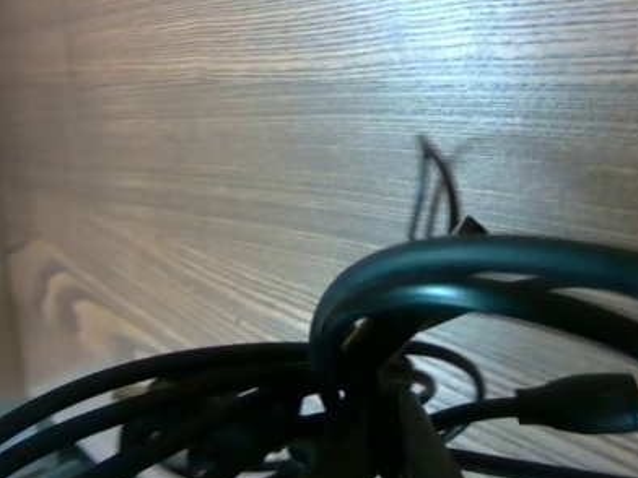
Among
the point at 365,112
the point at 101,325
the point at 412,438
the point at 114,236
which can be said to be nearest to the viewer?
the point at 412,438

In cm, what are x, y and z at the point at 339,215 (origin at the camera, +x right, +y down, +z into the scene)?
(1.2, -1.3, 28.5)

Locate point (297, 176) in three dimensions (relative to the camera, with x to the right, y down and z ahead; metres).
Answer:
(-0.011, -0.036, 0.303)

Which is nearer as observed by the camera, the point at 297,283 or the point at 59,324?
the point at 297,283

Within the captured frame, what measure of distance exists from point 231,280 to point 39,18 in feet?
1.128

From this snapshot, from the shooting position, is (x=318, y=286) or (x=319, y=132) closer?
(x=319, y=132)

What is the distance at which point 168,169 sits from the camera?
0.403 metres

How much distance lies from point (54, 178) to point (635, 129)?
54.3 centimetres

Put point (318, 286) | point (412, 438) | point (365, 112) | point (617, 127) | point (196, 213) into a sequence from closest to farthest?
point (412, 438), point (617, 127), point (365, 112), point (318, 286), point (196, 213)

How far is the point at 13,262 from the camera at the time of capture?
711 mm

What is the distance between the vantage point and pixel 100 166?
19.00 inches

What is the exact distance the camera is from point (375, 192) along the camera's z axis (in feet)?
0.866

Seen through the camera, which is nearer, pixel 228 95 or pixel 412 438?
pixel 412 438

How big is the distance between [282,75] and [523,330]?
0.612 feet

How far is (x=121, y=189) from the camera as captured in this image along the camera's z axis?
46.2cm

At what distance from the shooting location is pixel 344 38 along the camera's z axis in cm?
26.0

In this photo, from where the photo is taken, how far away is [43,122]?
21.96 inches

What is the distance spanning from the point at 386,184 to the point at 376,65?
0.057 m

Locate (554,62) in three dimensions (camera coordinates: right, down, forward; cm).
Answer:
(8.9, -6.7, 18.8)

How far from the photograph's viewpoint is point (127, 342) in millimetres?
510

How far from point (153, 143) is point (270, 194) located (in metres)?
0.137

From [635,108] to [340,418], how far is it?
159 millimetres

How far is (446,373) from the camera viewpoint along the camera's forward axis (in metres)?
0.249
